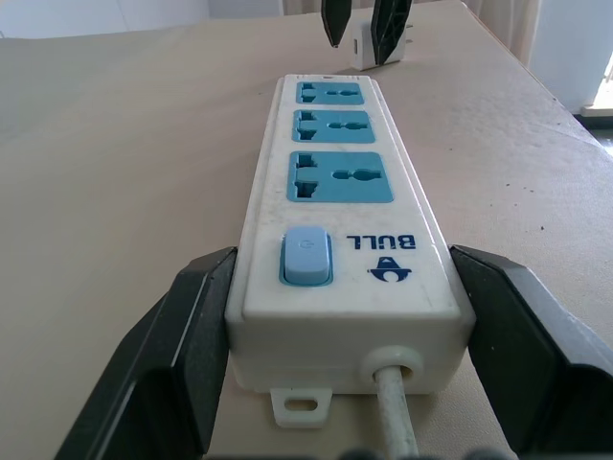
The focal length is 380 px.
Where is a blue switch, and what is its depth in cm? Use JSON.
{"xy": [305, 259], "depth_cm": 9.1}
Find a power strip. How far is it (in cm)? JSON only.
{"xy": [346, 291], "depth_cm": 8.7}
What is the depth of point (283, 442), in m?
0.096
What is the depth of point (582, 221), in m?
0.151
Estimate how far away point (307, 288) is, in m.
0.088
